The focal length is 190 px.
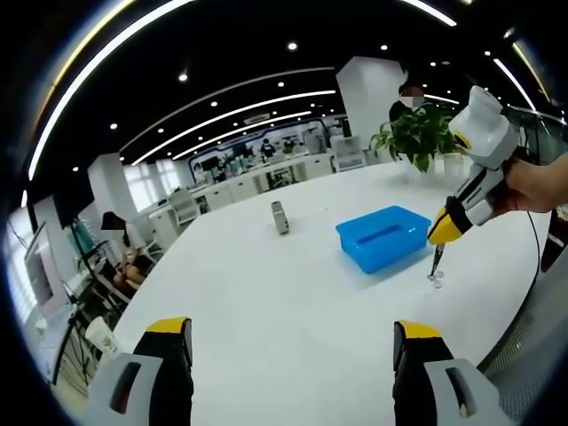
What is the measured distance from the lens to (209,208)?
2.628 meters

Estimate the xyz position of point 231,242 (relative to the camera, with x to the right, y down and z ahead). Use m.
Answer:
(-0.204, 0.037, 0.577)

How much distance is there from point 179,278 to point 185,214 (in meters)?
2.577

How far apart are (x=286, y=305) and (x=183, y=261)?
445 mm

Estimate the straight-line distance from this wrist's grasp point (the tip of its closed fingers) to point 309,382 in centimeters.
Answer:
12.5

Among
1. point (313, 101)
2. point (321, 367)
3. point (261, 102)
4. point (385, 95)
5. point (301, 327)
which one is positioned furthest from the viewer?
point (313, 101)

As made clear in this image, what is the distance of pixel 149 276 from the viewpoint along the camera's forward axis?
1.669 ft

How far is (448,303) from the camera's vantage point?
0.188m

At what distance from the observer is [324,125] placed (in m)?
4.765

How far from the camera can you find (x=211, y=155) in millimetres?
4814

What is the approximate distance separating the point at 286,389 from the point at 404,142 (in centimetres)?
80.4

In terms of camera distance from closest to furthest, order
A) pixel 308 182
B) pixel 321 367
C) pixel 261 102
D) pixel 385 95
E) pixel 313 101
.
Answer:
pixel 321 367 → pixel 308 182 → pixel 385 95 → pixel 261 102 → pixel 313 101

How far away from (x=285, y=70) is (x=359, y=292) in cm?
399.2

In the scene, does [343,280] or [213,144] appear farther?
[213,144]

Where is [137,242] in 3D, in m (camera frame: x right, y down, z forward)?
(-1.660, 0.121, 1.457)

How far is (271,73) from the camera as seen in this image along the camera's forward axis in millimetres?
2626

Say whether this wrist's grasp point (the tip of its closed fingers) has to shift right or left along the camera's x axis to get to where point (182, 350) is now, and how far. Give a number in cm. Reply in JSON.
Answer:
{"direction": "left", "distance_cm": 5.7}

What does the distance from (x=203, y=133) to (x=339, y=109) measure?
4060 millimetres

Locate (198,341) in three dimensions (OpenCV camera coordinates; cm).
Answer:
(-16.2, 18.5, 24.5)

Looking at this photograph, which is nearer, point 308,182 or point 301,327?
point 301,327

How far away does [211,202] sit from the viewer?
8.519 ft

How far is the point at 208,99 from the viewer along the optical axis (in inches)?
117.73

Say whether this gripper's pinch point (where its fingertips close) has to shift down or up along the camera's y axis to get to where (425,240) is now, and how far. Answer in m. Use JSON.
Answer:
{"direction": "up", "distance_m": 0.039}

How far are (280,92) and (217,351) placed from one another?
4995 millimetres

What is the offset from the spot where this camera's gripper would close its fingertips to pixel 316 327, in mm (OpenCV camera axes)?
(27, 76, 122)

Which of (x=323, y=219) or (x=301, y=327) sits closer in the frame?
(x=301, y=327)

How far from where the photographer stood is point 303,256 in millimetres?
409
